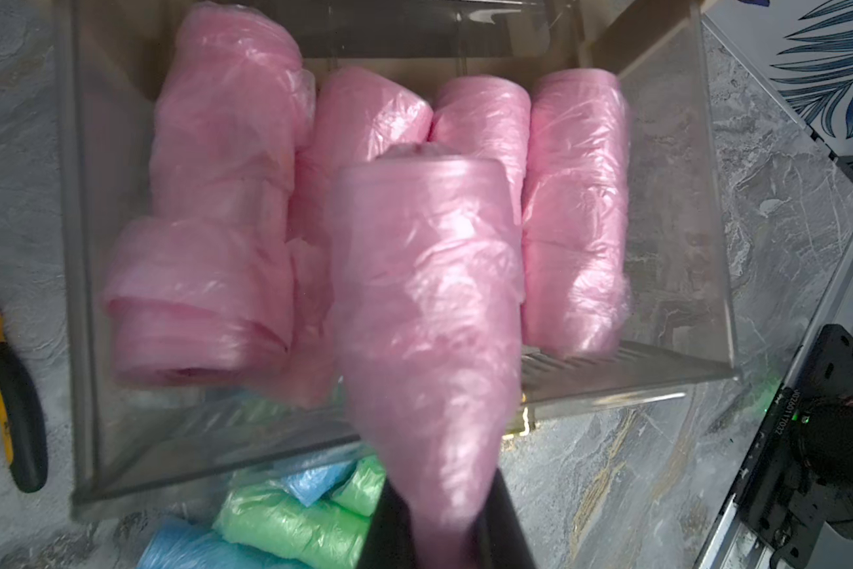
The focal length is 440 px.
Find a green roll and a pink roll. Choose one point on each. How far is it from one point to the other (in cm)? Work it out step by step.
Green roll: pixel (321, 534), depth ≈ 26.7 cm
Pink roll: pixel (578, 141), depth ≈ 17.3 cm
Offset across the image ≈ 24.1 cm
Depth offset = 26.7 - 17.3 = 9.4 cm
Total distance = √(offset across the image² + depth offset²) = √(24.1² + 9.4²) = 25.9 cm
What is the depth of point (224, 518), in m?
0.25
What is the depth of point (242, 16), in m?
0.15
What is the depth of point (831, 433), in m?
0.36
